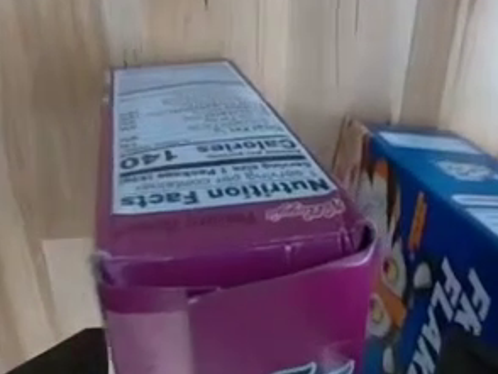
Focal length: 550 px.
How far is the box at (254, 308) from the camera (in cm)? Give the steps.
Physical size ≈ 3.9 cm
Endpoints: (102, 308), (366, 308)
Size in pixels = 366 − 102 = 264 px
Distance from the camera = focal length × physical size / size in pixels = 550 × 3.9 / 264 = 8.1 cm
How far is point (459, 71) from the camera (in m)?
0.194
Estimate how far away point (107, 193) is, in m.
0.088
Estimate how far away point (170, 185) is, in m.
0.089
